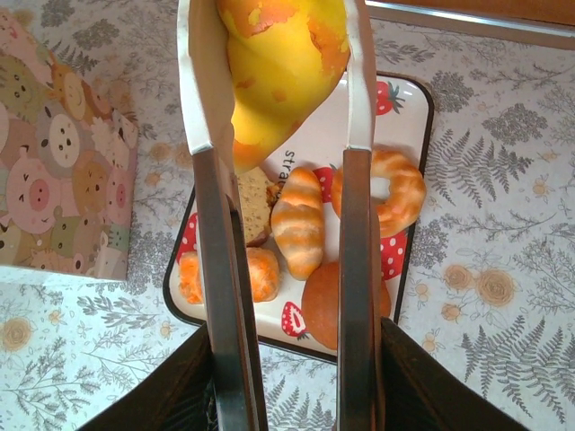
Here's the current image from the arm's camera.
How far off is the yellow-orange toy croissant at column 278, row 63 from whoever took this picture, in m?

0.122 m

How far off is the point at column 520, row 76 from whoever took this picture, in m?

0.443 m

How far off is the point at column 543, row 210 from whoever took this picture, in m?

0.399 m

How far off is the point at column 481, row 330 from whoever took this picture, in m?

0.374 m

How far off is the point at column 163, row 344 from whoever took this picture, in m?

0.404 m

How far off is the point at column 440, row 232 from whoever took this picture, in m?

0.405 m

Tell which is farther away: the point at column 214, row 72 or the point at column 185, row 185.

the point at column 185, row 185

need distance the yellow-orange toy croissant at column 278, row 63 to the point at column 163, row 344
(Unit: m)

0.374 m

